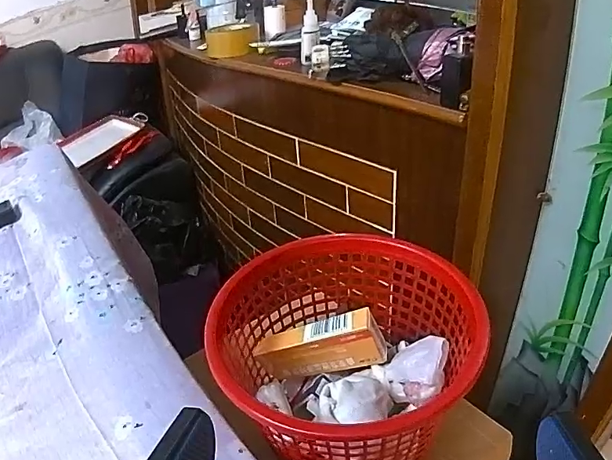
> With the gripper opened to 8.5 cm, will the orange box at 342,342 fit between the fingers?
yes
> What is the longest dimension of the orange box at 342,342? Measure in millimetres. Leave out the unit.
106
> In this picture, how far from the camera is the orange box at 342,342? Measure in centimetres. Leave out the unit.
38.9
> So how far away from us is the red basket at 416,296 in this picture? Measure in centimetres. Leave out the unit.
42.7
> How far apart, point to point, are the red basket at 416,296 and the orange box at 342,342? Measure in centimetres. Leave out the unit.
8.2
